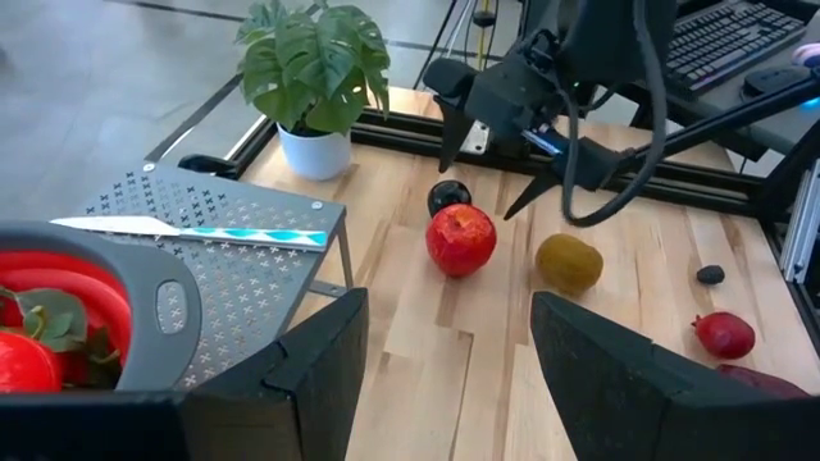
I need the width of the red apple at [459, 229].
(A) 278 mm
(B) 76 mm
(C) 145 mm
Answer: (B) 76 mm
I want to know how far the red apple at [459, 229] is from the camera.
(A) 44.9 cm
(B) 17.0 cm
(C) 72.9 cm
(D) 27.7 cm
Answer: (A) 44.9 cm
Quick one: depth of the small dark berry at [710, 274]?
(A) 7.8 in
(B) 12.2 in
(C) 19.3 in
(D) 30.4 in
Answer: (C) 19.3 in
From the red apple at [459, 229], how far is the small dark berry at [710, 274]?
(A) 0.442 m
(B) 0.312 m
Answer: (B) 0.312 m
